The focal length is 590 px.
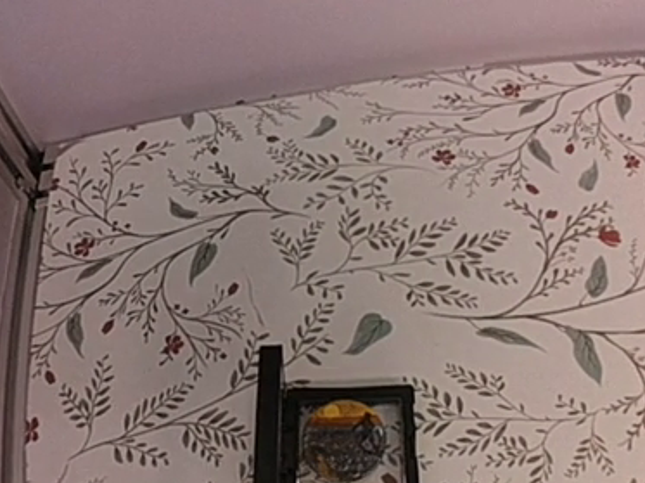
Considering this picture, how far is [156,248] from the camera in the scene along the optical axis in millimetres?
386

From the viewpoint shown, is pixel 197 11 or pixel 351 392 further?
pixel 197 11

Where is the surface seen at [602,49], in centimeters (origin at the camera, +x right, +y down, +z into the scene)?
(25.2, -17.5, 47.4)

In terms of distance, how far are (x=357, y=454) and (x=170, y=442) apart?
0.107m

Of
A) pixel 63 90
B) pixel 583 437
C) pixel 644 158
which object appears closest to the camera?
pixel 583 437

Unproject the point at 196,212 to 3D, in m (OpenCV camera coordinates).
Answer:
(-0.087, -0.020, 0.398)

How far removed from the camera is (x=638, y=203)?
1.216 feet

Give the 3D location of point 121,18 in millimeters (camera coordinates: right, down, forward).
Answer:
(-147, -162, 392)

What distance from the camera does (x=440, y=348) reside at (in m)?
0.329

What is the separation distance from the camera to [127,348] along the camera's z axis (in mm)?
346

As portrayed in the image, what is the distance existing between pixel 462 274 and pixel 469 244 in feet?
0.073

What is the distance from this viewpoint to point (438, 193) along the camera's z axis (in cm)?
39.0

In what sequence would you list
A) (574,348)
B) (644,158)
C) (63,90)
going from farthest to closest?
(63,90) → (644,158) → (574,348)

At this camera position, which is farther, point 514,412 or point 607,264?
point 607,264

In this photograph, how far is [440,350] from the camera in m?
0.329

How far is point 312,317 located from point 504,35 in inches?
11.31

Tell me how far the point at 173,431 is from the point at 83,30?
0.289 m

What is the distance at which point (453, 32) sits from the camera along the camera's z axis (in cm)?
44.6

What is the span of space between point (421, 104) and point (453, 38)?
0.233 ft

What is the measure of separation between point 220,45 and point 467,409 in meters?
0.312

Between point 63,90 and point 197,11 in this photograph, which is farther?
point 63,90

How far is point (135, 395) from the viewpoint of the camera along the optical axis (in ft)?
1.080

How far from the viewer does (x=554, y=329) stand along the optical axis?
0.328 meters
